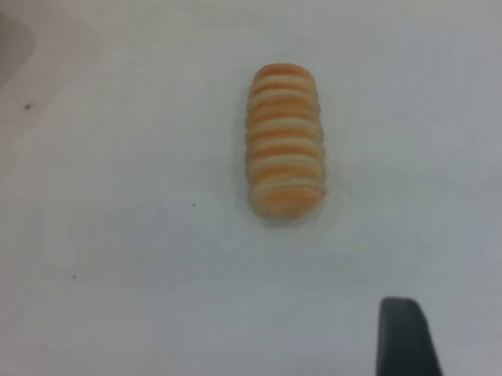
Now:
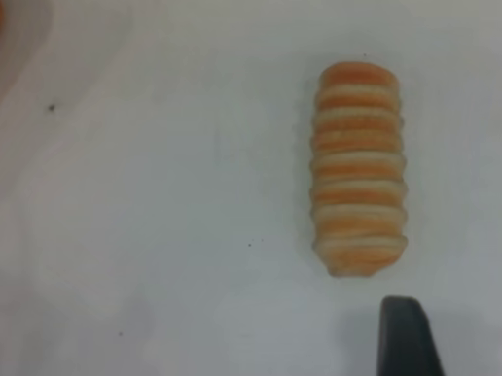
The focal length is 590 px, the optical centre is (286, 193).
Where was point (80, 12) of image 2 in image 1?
[59, 42]
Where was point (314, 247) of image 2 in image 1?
[248, 197]
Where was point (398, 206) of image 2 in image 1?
[317, 159]
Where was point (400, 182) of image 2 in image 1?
[319, 144]
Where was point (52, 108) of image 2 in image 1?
[28, 107]
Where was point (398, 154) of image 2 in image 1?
[316, 123]
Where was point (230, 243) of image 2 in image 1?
[177, 204]
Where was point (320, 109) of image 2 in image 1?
[253, 95]
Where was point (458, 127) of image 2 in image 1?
[365, 120]
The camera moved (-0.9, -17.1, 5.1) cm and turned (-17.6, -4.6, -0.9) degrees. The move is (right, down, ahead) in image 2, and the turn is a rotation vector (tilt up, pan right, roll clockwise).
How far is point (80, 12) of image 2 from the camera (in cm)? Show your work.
In image 1: (59, 42)
Lens distortion: small
With the camera's turn undone = (59, 42) rotated by (17.6, 4.6, 0.9) degrees = (89, -171)
Shift in y = -171 - 12 = -183 px
Pixels from centre = -171 - 193 = -364 px
Depth = (focal length · move down - pixels from centre · move ahead) / shift = (590 · (-17.1) - (-364) · 5.1) / (-183) = (-10089 - (-1856.4)) / (-183) = -8232.6 / (-183) = 45.0 cm
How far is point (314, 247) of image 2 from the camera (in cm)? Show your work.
In image 1: (248, 197)
Lens distortion: small
With the camera's turn undone = (248, 197) rotated by (17.6, 4.6, 0.9) degrees = (297, 10)
Shift in y = 10 - 247 = -237 px
Pixels from centre = 10 - 193 = -183 px
Depth = (focal length · move down - pixels from centre · move ahead) / shift = (590 · (-17.1) - (-183) · 5.1) / (-237) = (-10089 - (-933.3)) / (-237) = -9155.7 / (-237) = 38.6 cm
